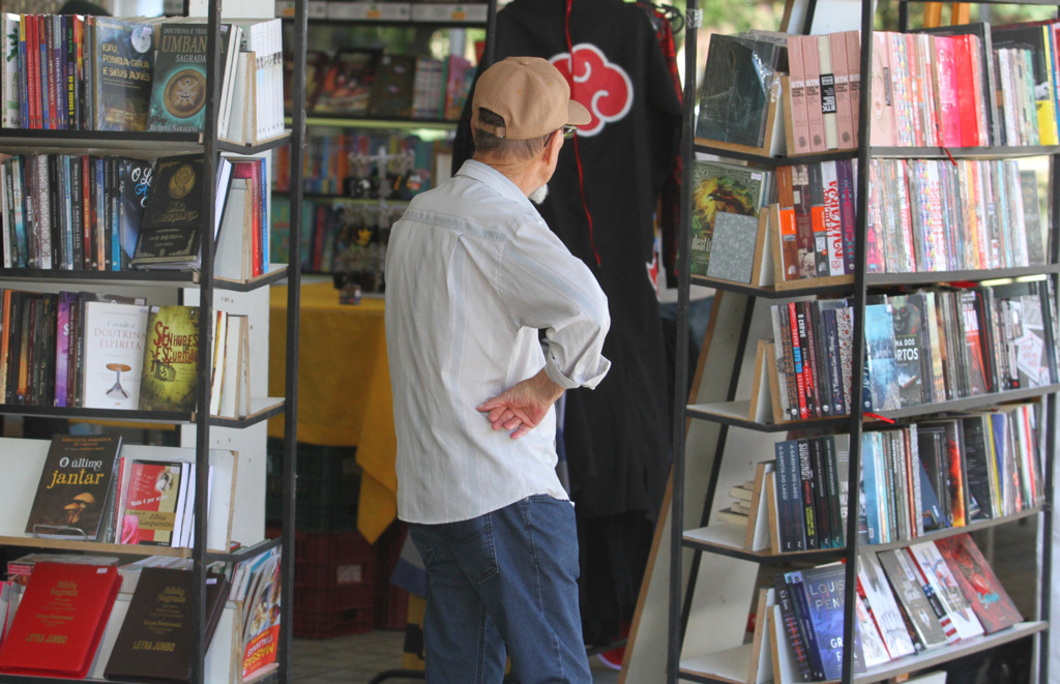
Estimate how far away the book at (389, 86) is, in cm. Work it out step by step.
Edge pixels: (391, 54), (391, 117)
Real span ≈ 33.7 cm
Apparent span = 117 - 54 = 63 px
Focal length ≈ 2120 px
Distance = focal length * real span / apparent span = 2120 * 33.7 / 63 = 1134.0 cm
